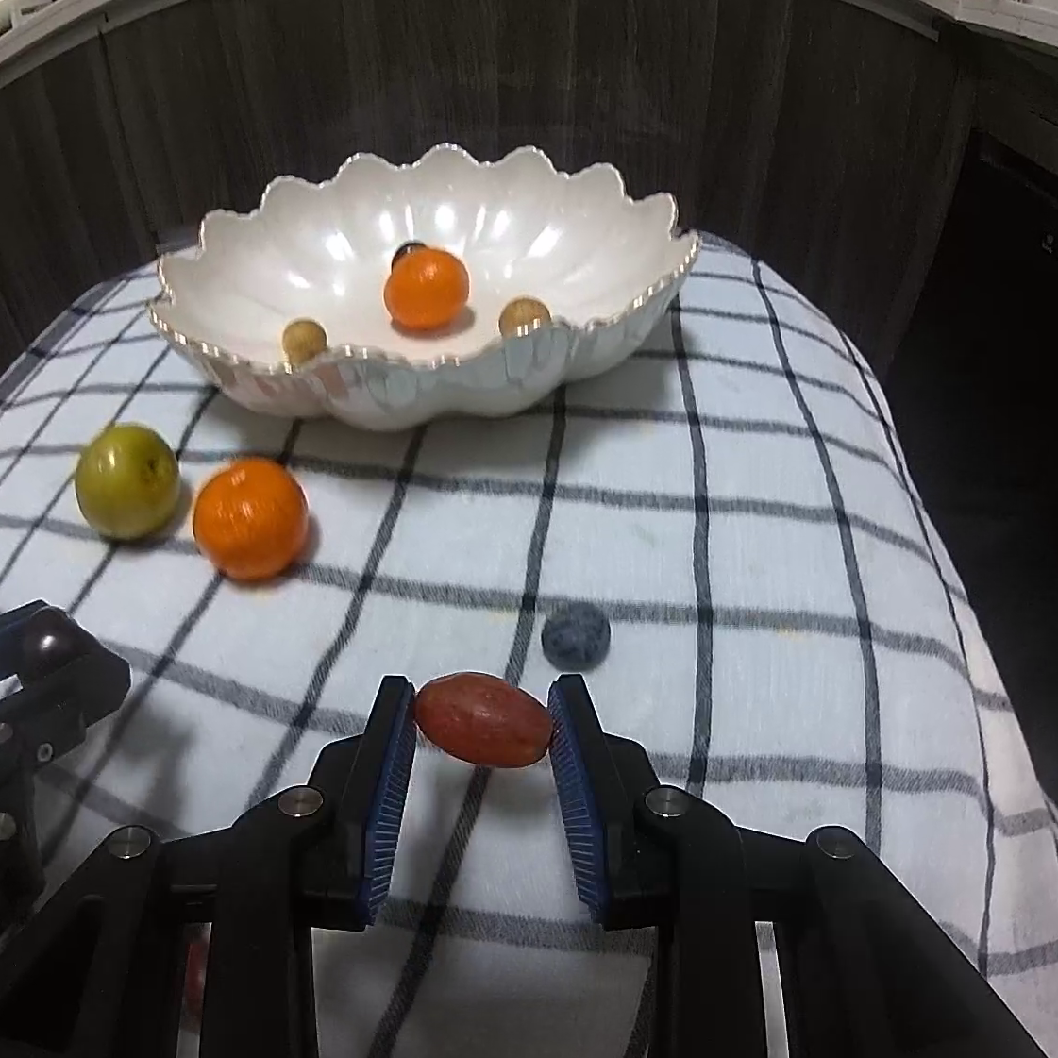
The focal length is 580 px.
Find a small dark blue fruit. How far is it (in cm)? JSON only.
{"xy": [576, 634], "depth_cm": 17.5}
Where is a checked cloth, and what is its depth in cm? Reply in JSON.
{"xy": [801, 663], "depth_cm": 17.1}
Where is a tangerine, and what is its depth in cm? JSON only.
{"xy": [250, 519], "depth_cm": 19.1}
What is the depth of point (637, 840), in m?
0.07
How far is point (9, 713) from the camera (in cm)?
9.5
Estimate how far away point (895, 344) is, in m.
0.57
